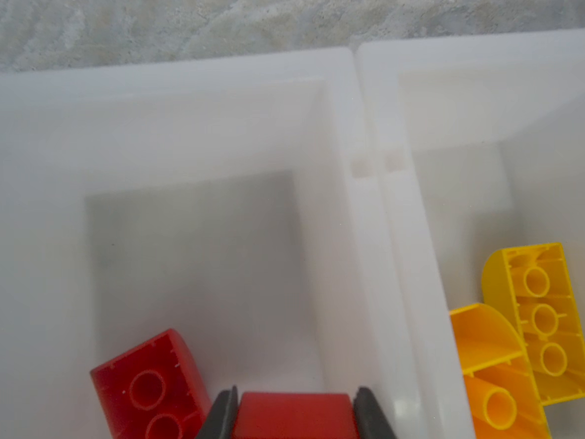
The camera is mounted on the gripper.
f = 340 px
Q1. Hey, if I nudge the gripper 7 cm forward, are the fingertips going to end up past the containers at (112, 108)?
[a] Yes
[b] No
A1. [a] Yes

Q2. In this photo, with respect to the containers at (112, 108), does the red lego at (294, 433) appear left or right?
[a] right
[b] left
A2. [a] right

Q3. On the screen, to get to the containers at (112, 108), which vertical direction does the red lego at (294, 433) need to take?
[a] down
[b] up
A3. [b] up

